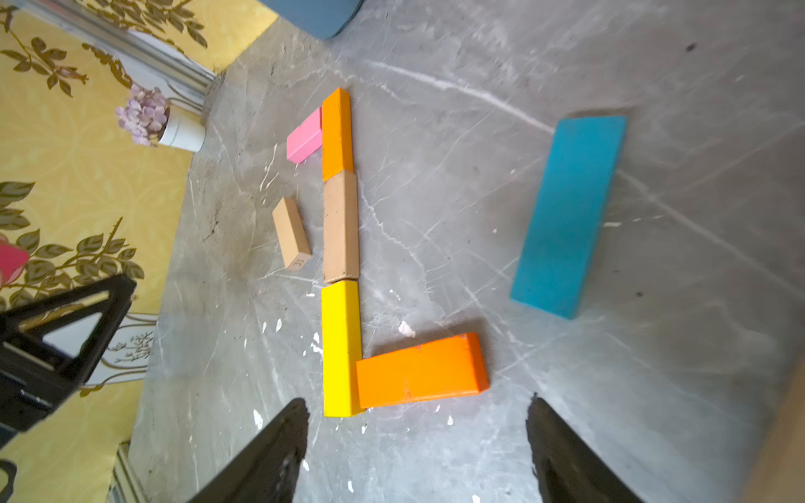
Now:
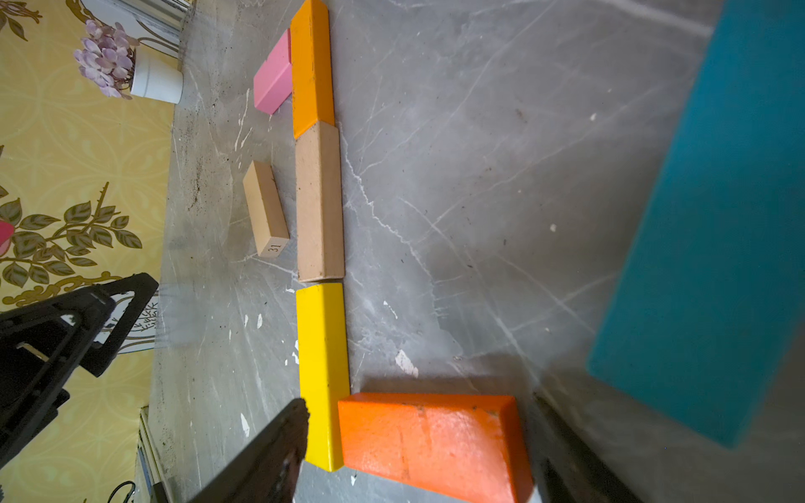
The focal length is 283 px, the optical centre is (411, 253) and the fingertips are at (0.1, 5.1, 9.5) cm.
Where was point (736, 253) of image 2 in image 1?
[566, 232]
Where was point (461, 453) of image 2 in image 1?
[444, 367]
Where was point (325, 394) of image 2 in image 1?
[346, 359]
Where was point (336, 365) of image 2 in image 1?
[354, 339]
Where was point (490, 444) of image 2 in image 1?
[461, 355]
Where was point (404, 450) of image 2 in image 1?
[407, 378]
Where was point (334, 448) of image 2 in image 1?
[352, 397]
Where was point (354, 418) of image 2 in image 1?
[369, 370]
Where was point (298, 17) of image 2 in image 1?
[329, 100]
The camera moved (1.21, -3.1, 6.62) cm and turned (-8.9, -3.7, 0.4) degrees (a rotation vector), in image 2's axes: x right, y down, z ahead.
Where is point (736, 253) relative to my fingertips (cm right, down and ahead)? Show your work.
In image 1: (566, 232)
Lens distortion: small
Without the rotation = (566, 232) rotated by (8.9, 3.7, -0.4) degrees = (595, 184)
Shift in x = 595 - 736 = -141 px
Pixels from centre = 595 - 411 = 184 px
Depth = (focal length × move right - pixels from centre × move ahead) / shift = (283 × 1.21 - 184 × 6.62) / (-141) = (342.43 - 1218.08) / (-141) = -875.65 / (-141) = 6.2 cm
Right of the camera = (x - centre x) × depth / focal length = (736 - 411) × 6.2 / 283 = 7.1 cm
Down from the camera = (y - centre y) × depth / focal length = (253 - 253) × 6.2 / 283 = 0.0 cm
From the fingertips = (right, down, depth) - fingertips = (7.1, 0.0, 6.2) - (0.1, 5.1, 9.5) = (7.0, -5.1, -3.3) cm
Would closing now pinch that exact spot? no
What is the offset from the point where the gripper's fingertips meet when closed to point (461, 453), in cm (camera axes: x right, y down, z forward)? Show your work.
In image 1: (444, 367)
Lens distortion: small
Without the rotation = (444, 367) rotated by (8.9, 3.7, -0.4) degrees = (461, 319)
Shift in y = 319 - 453 = -134 px
Pixels from centre = 319 - 253 = 66 px
Depth = (focal length × move down - pixels from centre × move ahead) / shift = (283 × (-3.1) - 66 × 6.62) / (-134) = (-877.3 - 436.92) / (-134) = -1314.22 / (-134) = 9.8 cm
Right of the camera ≈ 1.7 cm
Down from the camera ≈ 6.4 cm
From the fingertips = (right, down, depth) - fingertips = (1.7, 6.4, 9.8) - (0.1, 5.1, 9.5) = (1.6, 1.3, 0.3) cm
Would closing now pinch that exact spot? maybe
